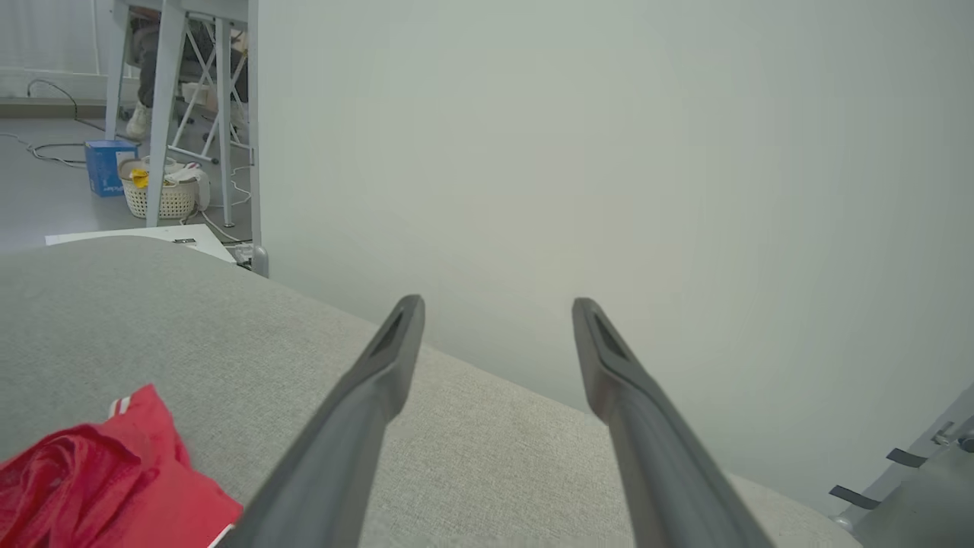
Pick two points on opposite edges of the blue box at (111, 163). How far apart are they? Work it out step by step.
Physical span ≈ 17.8 cm
Endpoints: (111, 141), (111, 195)
Span in the image = 195 − 141 = 54 px
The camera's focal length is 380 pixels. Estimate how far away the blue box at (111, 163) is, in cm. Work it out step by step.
Distance = focal length × physical span ÷ span in the image = 380 × 17.8 ÷ 54 = 125.3 cm
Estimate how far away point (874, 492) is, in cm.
48.5
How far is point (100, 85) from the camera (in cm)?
186.1
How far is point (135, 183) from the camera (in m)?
1.088
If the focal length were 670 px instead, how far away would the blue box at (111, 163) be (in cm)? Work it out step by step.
Distance = focal length × physical span ÷ span in the image = 670 × 17.8 ÷ 54 = 220.9 cm
